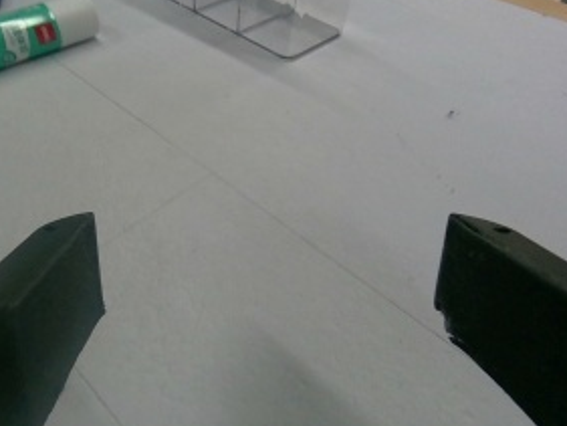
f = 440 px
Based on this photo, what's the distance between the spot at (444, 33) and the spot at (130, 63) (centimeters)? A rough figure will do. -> 21 centimeters
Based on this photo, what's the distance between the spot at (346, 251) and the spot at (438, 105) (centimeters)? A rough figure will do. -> 12 centimeters
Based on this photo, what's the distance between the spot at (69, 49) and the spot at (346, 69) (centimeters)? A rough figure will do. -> 17 centimeters
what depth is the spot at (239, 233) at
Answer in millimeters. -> 176 millimeters
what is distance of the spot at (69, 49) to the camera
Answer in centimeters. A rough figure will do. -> 25 centimeters
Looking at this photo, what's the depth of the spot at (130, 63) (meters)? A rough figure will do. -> 0.24 meters
